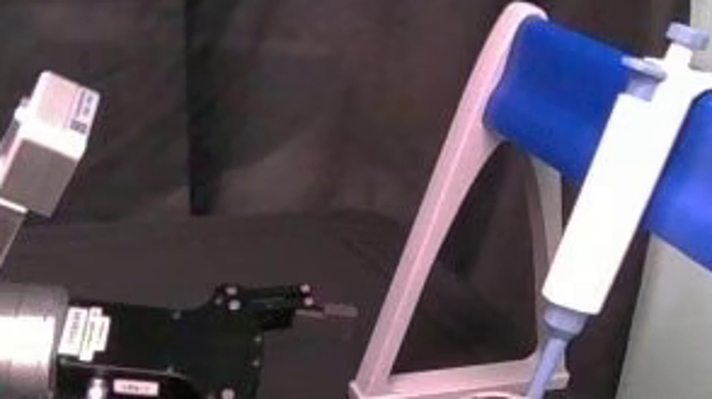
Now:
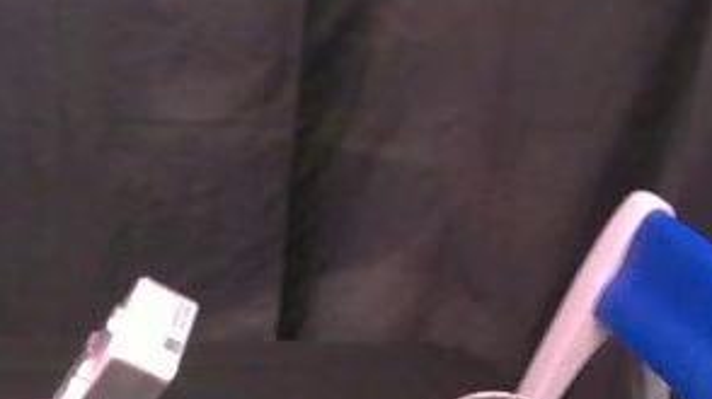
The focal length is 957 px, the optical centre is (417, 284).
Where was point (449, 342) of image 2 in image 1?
[359, 206]
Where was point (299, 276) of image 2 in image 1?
[205, 150]
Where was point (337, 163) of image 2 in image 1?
[231, 31]
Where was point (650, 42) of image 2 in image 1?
out of view
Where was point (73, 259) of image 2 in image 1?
out of view
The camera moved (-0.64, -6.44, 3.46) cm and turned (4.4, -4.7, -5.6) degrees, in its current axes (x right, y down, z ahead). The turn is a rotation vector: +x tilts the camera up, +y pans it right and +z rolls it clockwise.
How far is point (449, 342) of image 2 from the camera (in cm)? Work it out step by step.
Match in image 1: (359, 206)
Lens distortion: small
Without the rotation = (359, 206) rotated by (-4.4, 4.7, 5.6) degrees = (442, 278)
Disparity in y = 278 - 342 = -64 px
Pixels from centre = 278 - 284 = -6 px
Depth = (focal length * move down - pixels from centre * move ahead) / disparity = (957 * (-6.44) - (-6) * 3.46) / (-64) = (-6163.08 - (-20.76)) / (-64) = -6142.32 / (-64) = 96.0 cm
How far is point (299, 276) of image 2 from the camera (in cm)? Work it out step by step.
Match in image 1: (205, 150)
Lens distortion: small
Without the rotation = (205, 150) rotated by (-4.4, 4.7, 5.6) degrees = (298, 210)
Disparity in y = 210 - 276 = -66 px
Pixels from centre = 210 - 284 = -74 px
Depth = (focal length * move down - pixels from centre * move ahead) / disparity = (957 * (-6.44) - (-74) * 3.46) / (-66) = (-6163.08 - (-256.04)) / (-66) = -5907.04 / (-66) = 89.5 cm
